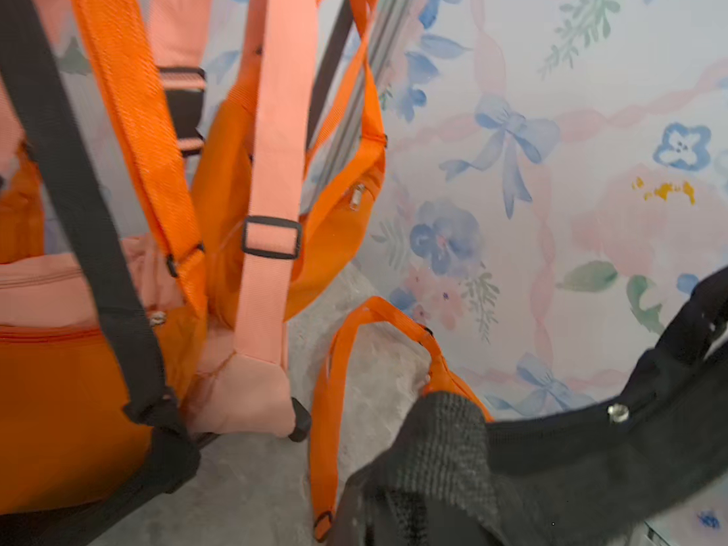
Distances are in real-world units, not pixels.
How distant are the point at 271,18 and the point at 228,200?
0.129m

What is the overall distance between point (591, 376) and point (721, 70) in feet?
1.418

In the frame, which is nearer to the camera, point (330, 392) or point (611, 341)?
point (330, 392)

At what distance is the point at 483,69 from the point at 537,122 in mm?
124

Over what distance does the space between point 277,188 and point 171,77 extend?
10.0cm

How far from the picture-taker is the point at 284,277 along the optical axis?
1.186 ft

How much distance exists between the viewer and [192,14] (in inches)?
11.32

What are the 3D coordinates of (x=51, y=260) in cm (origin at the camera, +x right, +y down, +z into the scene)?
(-29.4, -1.2, 41.8)

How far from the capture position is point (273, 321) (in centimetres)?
37.1

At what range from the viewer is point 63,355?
1.203 feet

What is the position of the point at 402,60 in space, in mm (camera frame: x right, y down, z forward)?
(71, -370, 807)

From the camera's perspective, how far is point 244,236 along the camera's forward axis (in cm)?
34.7

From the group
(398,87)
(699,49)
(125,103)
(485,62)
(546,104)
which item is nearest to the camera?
(125,103)

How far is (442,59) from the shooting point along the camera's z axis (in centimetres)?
75.5

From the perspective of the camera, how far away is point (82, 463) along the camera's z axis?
374 mm

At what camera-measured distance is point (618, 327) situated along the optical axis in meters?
0.663

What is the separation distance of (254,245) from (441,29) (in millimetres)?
585

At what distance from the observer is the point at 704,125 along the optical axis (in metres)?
0.545

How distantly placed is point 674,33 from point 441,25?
1.133 ft

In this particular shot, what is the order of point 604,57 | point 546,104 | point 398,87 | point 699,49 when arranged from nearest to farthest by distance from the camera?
point 699,49 < point 604,57 < point 546,104 < point 398,87

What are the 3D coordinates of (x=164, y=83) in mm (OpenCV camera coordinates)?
(-136, -121, 297)

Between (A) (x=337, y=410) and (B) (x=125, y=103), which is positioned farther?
(A) (x=337, y=410)

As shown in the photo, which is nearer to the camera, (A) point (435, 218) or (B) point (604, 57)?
(B) point (604, 57)
